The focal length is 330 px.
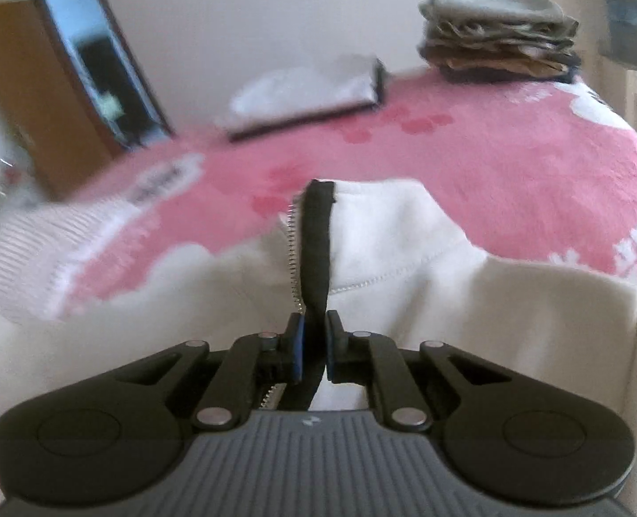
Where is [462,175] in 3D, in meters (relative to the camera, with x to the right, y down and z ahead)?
(0.136, -0.077, 0.286)

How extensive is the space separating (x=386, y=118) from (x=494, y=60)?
0.663ft

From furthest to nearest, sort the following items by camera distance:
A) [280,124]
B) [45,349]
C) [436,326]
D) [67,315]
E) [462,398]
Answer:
1. [280,124]
2. [67,315]
3. [45,349]
4. [436,326]
5. [462,398]

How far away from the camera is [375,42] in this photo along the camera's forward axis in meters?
1.128

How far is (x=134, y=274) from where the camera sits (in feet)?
1.183

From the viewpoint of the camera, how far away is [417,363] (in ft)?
0.271

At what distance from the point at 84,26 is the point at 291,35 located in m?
1.626

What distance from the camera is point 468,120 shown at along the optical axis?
358mm

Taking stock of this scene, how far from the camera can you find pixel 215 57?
1.355 metres

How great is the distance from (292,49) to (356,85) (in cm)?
99.1

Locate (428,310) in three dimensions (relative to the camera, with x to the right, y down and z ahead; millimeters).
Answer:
(56, 27, 163)

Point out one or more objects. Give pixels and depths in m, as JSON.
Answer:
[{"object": "pink bedspread", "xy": [505, 155], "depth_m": 0.282}]

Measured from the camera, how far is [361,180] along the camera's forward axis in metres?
0.347

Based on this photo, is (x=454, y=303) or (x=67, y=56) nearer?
(x=454, y=303)

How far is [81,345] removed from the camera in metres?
0.234

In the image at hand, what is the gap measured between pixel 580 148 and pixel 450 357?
31.3 centimetres

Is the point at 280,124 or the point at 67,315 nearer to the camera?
the point at 67,315

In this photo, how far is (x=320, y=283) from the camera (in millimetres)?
136
